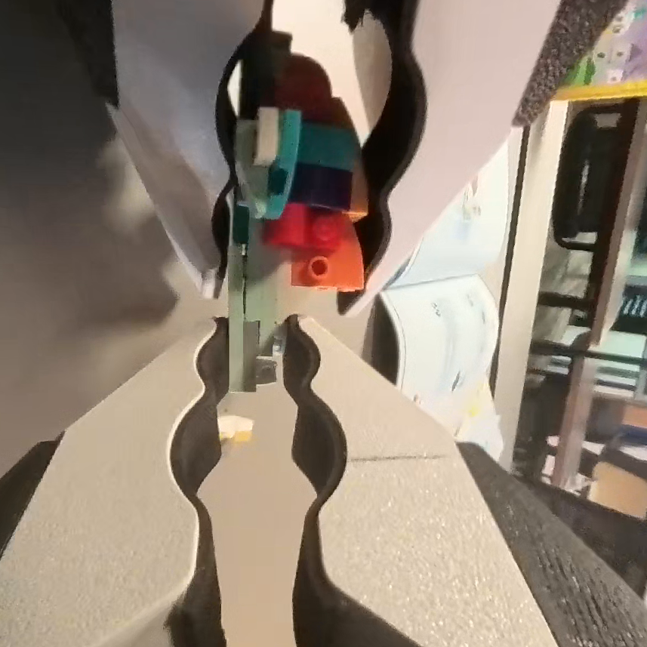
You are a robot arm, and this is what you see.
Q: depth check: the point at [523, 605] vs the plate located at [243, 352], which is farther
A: the plate located at [243, 352]
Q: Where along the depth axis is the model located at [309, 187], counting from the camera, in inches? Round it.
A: 5 inches
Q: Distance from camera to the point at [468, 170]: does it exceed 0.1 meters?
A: yes
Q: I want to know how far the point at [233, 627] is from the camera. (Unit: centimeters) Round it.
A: 22 centimeters
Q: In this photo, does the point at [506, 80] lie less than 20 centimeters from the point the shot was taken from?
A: yes
